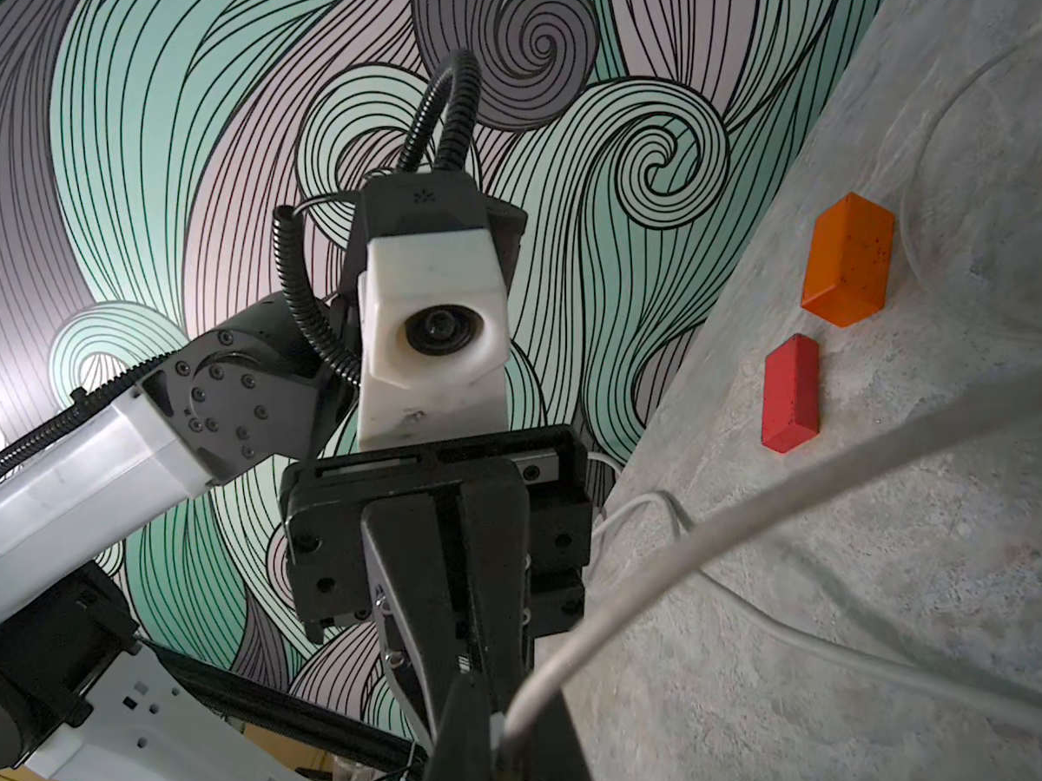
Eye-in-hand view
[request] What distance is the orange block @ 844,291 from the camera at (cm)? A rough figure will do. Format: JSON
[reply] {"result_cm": 30}
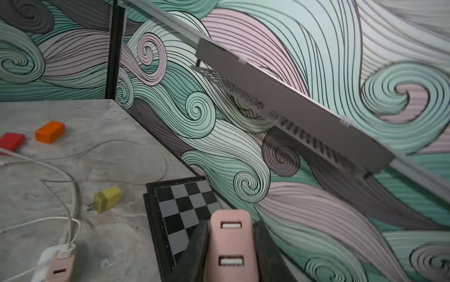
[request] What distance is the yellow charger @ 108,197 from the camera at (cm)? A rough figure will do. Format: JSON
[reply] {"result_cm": 36}
